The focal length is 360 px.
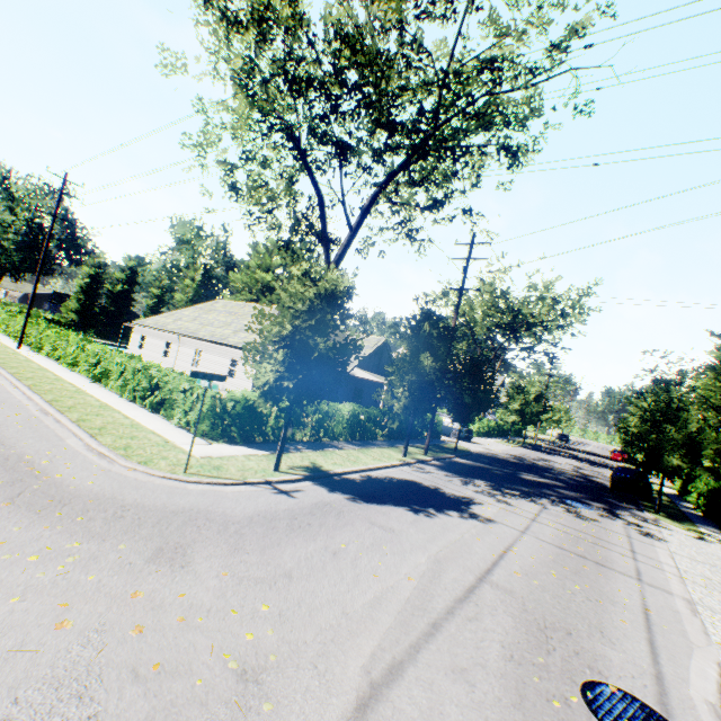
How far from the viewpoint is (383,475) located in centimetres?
1317

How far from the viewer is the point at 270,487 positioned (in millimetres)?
9352

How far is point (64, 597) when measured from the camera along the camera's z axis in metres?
4.23

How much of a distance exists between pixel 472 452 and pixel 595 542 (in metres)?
13.7

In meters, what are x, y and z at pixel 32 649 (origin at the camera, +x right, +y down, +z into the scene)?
(-3.20, 2.82, 3.51)

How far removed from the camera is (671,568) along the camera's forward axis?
403 inches

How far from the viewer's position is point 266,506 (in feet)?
26.5

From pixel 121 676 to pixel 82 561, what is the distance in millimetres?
2105

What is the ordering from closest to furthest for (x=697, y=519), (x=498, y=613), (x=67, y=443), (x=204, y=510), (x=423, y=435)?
(x=498, y=613), (x=204, y=510), (x=67, y=443), (x=697, y=519), (x=423, y=435)

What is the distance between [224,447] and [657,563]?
13309 mm

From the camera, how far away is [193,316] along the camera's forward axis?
35.0m

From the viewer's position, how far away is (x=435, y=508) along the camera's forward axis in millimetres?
10742

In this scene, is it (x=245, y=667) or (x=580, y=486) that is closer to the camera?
(x=245, y=667)

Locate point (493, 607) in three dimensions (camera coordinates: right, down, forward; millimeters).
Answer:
(2278, 4220, 6152)

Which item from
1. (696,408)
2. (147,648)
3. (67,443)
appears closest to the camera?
(147,648)

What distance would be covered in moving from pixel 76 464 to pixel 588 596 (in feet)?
36.9

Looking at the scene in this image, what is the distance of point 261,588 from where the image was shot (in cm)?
522

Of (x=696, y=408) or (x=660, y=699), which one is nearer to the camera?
(x=660, y=699)

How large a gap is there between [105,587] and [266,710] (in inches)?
102

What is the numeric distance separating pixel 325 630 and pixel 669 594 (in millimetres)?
8676

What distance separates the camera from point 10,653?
3420mm

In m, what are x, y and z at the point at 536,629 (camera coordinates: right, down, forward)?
(2.85, 4.34, 5.82)

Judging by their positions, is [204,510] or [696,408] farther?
[696,408]
